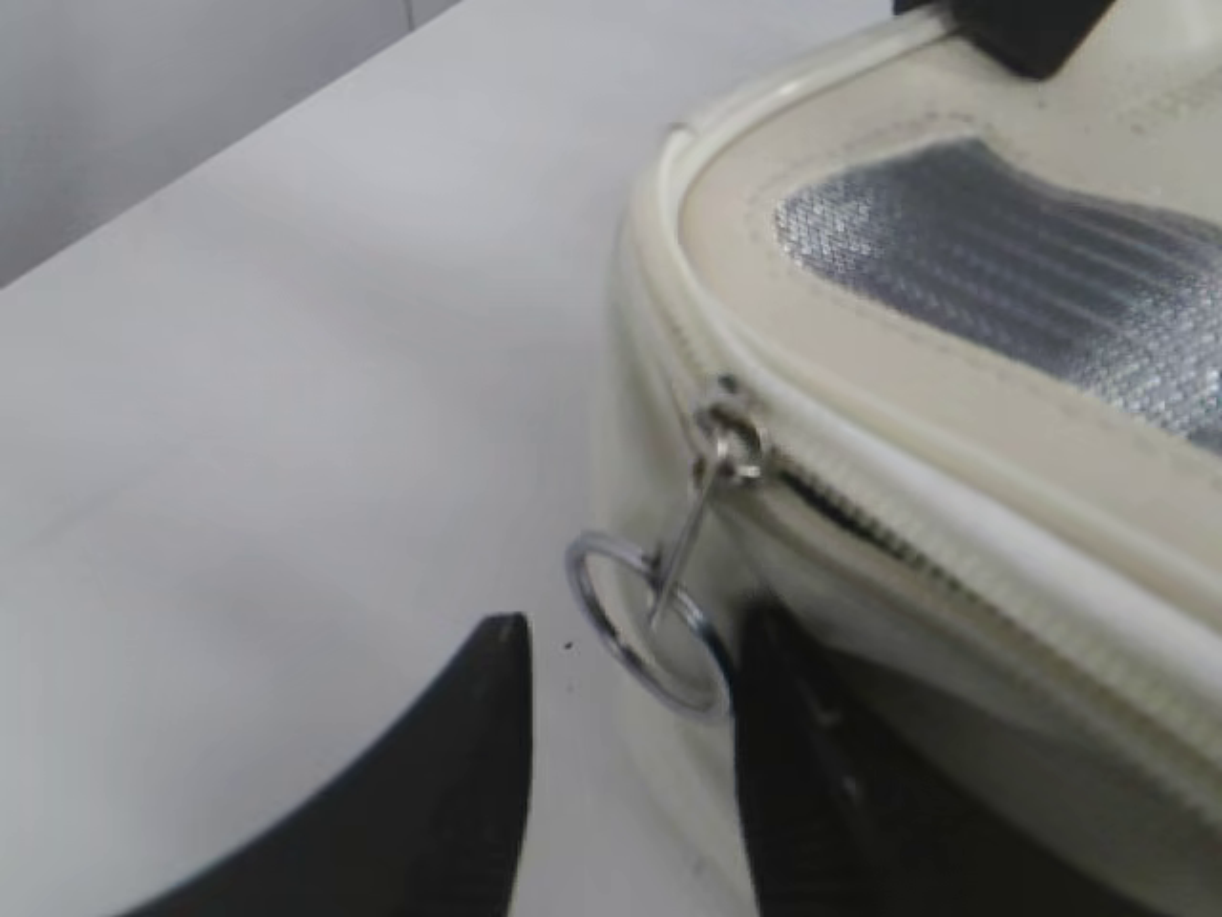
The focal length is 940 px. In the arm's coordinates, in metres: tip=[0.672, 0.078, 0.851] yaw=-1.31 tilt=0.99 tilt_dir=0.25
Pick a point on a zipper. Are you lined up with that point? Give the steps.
Zipper: pixel (917, 526)
Where the gripper would land if lowered vertically: (616, 866)
Gap right in the picture ≈ 0.026 m
Gap up in the picture ≈ 0.003 m
Picture right, in the arm's axes = (cos(yaw), sin(yaw)) = (cos(-1.31), sin(-1.31)) = (0.258, -0.966)
Picture up, in the arm's axes = (-sin(yaw), cos(yaw)) = (0.966, 0.258)
Move = gap right × picture right + gap up × picture up = 0.026 × (0.258, -0.966) + 0.003 × (0.966, 0.258) = (0.010, -0.024) m
New position = tip + move = (0.672, 0.078) + (0.010, -0.024) = (0.682, 0.054) m
Length of the move = √(0.010² + (-0.024)²) = 0.026 m
Lined up (within 0.02 m)? 0.026 ≥ 0.02, so no
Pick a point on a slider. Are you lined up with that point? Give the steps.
Slider: pixel (726, 449)
Where the gripper would land if lowered vertically: (616, 866)
Gap right in the picture ≈ 0.010 m
Gap up in the picture ≈ 0.017 m
Picture right, in the arm's axes = (cos(yaw), sin(yaw)) = (cos(-1.31), sin(-1.31)) = (0.258, -0.966)
Picture up, in the arm's axes = (-sin(yaw), cos(yaw)) = (0.966, 0.258)
Move = gap right × picture right + gap up × picture up = 0.010 × (0.258, -0.966) + 0.017 × (0.966, 0.258) = (0.019, -0.005) m
New position = tip + move = (0.672, 0.078) + (0.019, -0.005) = (0.691, 0.073) m
Length of the move = √(0.019² + (-0.005)²) = 0.01965 m
Lined up (within 0.02 m)? 0.01965 < 0.02, so yes
